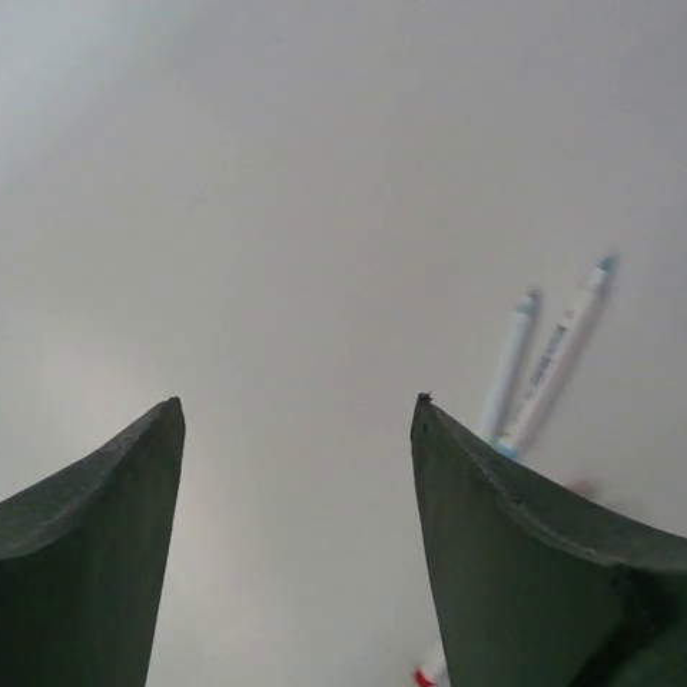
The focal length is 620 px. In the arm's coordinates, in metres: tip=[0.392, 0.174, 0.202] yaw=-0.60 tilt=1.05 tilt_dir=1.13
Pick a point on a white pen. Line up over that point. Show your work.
White pen: pixel (554, 365)
Where the gripper would land: (391, 423)
Gap right in the image ≈ 0.082 m
Gap up in the image ≈ 0.028 m
Image right, in the arm's axes = (cos(yaw), sin(yaw)) = (cos(-0.60), sin(-0.60)) = (0.825, -0.565)
Image up, in the arm's axes = (-sin(yaw), cos(yaw)) = (0.565, 0.825)
Move = gap right × image right + gap up × image up = 0.082 × (0.825, -0.565) + 0.028 × (0.565, 0.825) = (0.083, -0.023) m
New position = tip + move = (0.392, 0.174) + (0.083, -0.023) = (0.475, 0.151) m
Distance to move = √(0.083² + (-0.023)²) = 0.086 m
Already lined up (within 0.02 m)? 0.086 ≥ 0.02, so no
